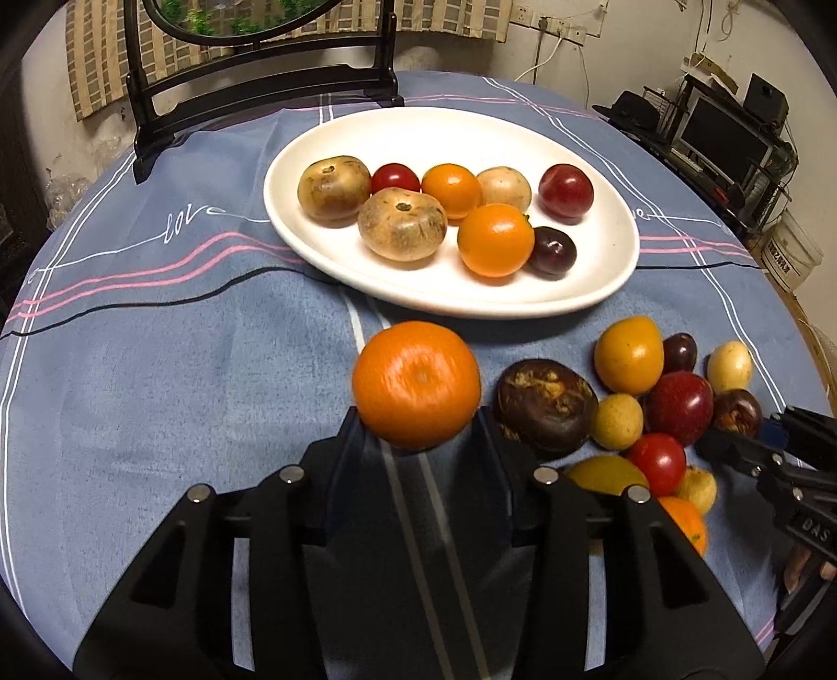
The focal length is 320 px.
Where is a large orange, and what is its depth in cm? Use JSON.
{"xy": [417, 388], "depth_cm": 9.9}
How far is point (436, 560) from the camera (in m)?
0.096
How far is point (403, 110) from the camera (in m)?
0.251
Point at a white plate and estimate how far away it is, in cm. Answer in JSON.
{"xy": [419, 138], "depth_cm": 25.4}
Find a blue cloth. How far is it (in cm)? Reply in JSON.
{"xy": [144, 386], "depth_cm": 11.6}
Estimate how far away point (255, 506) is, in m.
0.062
